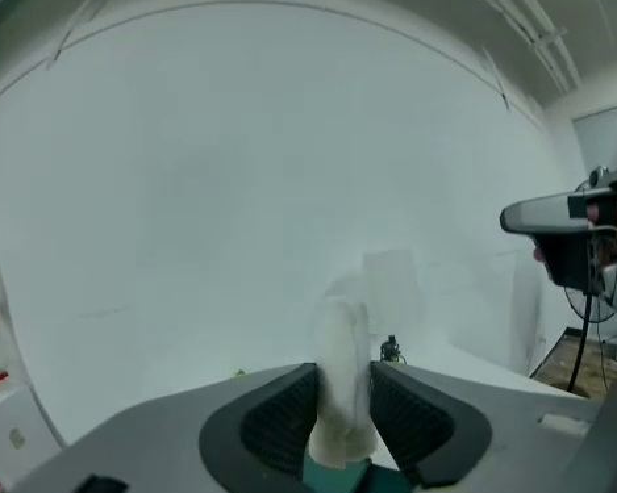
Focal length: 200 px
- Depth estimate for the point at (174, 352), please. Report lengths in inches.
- approximately 17.1 inches
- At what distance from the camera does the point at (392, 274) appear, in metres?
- approximately 0.489 metres
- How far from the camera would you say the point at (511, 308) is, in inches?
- approximately 23.0 inches
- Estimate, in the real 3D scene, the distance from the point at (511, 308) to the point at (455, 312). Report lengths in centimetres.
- approximately 38.1 centimetres
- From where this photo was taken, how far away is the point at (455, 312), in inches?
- approximately 22.1 inches
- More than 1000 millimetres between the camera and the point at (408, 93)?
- no
